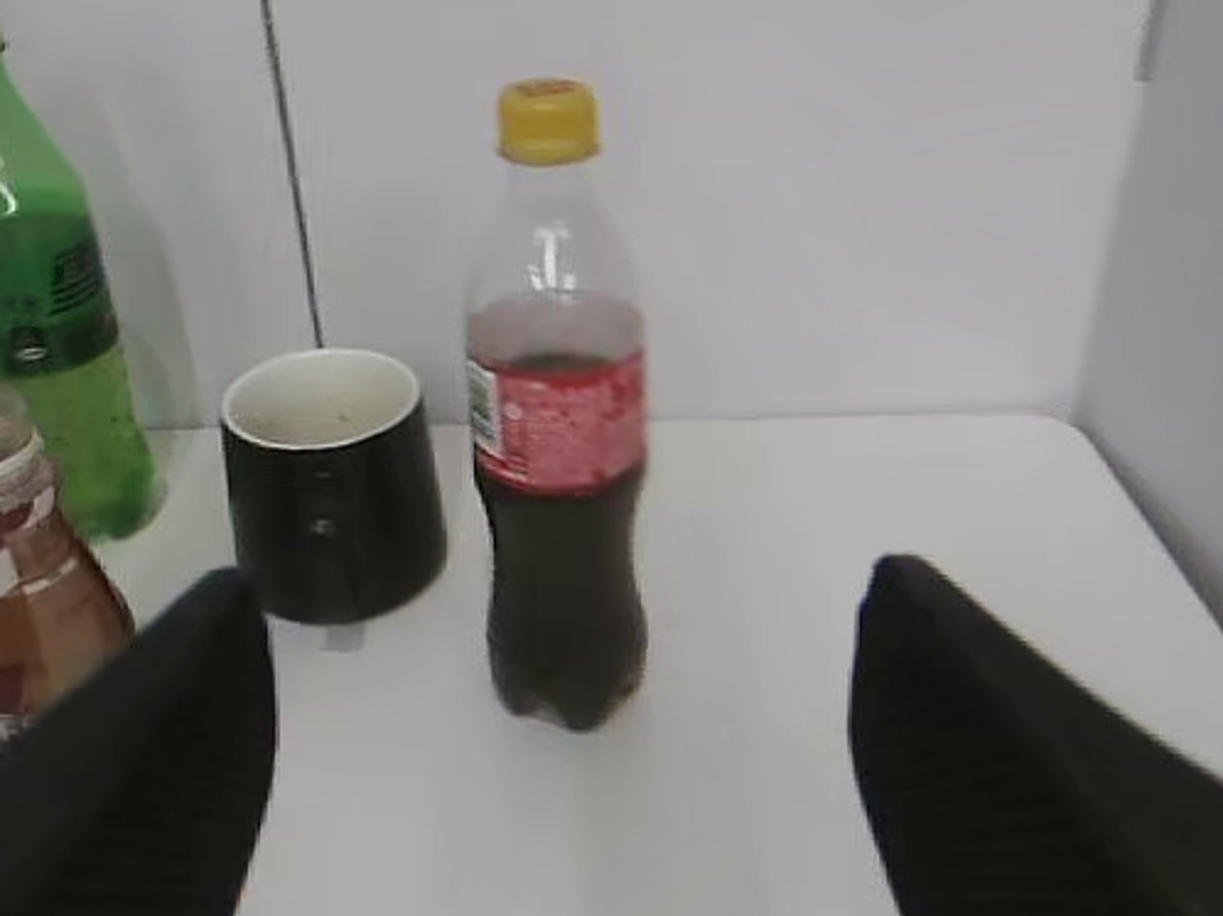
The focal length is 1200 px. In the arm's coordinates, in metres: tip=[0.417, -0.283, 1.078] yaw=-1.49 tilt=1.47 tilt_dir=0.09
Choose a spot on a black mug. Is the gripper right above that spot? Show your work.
Black mug: at (332, 477)
Spot straight below the gripper: below the picture
Offset right in the picture ≈ -0.096 m
Offset up in the picture ≈ 0.290 m
Picture right, in the arm's axes = (cos(yaw), sin(yaw)) = (cos(-1.49), sin(-1.49)) = (0.081, -0.997)
Picture up, in the arm's axes = (-sin(yaw), cos(yaw)) = (0.997, 0.081)
Move = offset right × picture right + offset up × picture up = -0.096 × (0.081, -0.997) + 0.290 × (0.997, 0.081) = (0.281, 0.119) m
New position = tip + move = (0.417, -0.283) + (0.281, 0.119) = (0.698, -0.164) m
Distance to move = √(0.281² + 0.119²) = 0.305 m
Lined up (within 0.02 m)? 0.305 ≥ 0.02, so no
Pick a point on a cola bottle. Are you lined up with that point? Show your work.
Cola bottle: at (556, 330)
Spot straight below the gripper: below the picture
Offset right in the picture ≈ -0.006 m
Offset up in the picture ≈ 0.228 m
Picture right, in the arm's axes = (cos(yaw), sin(yaw)) = (cos(-1.49), sin(-1.49)) = (0.081, -0.997)
Picture up, in the arm's axes = (-sin(yaw), cos(yaw)) = (0.997, 0.081)
Move = offset right × picture right + offset up × picture up = -0.006 × (0.081, -0.997) + 0.228 × (0.997, 0.081) = (0.227, 0.024) m
New position = tip + move = (0.417, -0.283) + (0.227, 0.024) = (0.644, -0.259) m
Distance to move = √(0.227² + 0.024²) = 0.228 m
Lined up (within 0.02 m)? 0.228 ≥ 0.02, so no
